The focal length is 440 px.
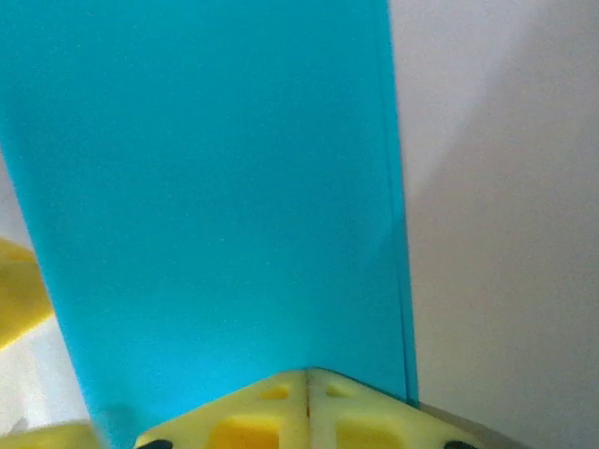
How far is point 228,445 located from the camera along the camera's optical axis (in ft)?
0.237

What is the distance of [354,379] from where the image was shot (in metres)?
0.084

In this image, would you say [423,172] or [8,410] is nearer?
[423,172]

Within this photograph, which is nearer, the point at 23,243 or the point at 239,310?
the point at 239,310

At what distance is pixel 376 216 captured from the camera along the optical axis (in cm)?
7.1

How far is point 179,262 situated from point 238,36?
53 millimetres

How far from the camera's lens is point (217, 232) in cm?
9.3

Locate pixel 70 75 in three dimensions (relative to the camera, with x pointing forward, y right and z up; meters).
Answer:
(0.107, -0.055, 0.036)

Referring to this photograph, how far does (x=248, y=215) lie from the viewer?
0.284ft

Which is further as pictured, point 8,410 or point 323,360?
point 8,410

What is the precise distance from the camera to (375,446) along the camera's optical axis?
0.237 ft

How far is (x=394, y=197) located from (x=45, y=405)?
0.249 meters

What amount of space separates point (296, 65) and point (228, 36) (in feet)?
0.050

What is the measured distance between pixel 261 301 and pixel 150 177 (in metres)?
0.039

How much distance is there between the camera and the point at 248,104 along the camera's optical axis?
3.10 inches

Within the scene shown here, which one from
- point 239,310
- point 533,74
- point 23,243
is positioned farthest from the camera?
point 23,243

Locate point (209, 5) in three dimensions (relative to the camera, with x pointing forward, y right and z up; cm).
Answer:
(7.8, -1.6, 3.8)

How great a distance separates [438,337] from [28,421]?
11.81 inches

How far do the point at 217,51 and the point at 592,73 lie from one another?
0.058m

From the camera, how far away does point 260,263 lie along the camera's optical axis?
0.088m

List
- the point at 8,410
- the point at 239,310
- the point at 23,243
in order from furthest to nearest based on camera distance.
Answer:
the point at 8,410
the point at 23,243
the point at 239,310

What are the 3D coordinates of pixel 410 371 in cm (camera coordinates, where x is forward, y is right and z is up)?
(7.6, 1.9, -2.6)

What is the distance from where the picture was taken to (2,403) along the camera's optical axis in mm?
310
